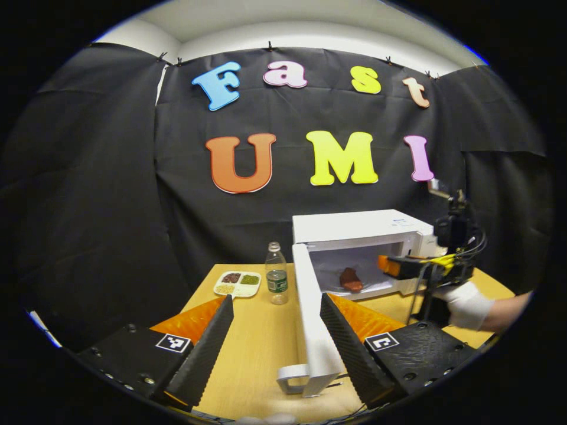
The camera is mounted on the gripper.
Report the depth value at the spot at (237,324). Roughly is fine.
about 399 mm
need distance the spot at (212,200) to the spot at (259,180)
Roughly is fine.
about 223 mm
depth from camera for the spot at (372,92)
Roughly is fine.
about 737 mm
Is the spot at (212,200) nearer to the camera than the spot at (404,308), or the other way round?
the spot at (404,308)
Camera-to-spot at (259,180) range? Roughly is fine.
about 782 mm
